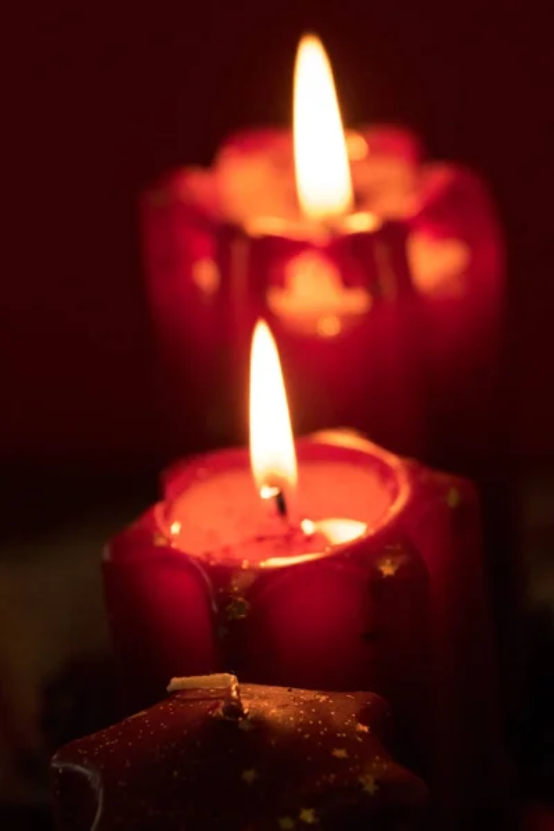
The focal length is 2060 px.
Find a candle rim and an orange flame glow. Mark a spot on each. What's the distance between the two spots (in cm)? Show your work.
Candle rim: pixel (304, 454), depth: about 38.2 cm
Orange flame glow: pixel (319, 136), depth: about 44.7 cm
Difference across the image: about 6.8 cm
Depth difference = 44.7 - 38.2 = 6.5 cm
Total distance = sqrt(difference across the image^2 + depth difference^2) = sqrt(6.8^2 + 6.5^2) = 9.4 cm
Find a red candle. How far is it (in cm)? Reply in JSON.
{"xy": [316, 586], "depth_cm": 34.1}
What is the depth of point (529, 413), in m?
0.554
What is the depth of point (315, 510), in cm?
38.2
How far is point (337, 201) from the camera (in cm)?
45.1
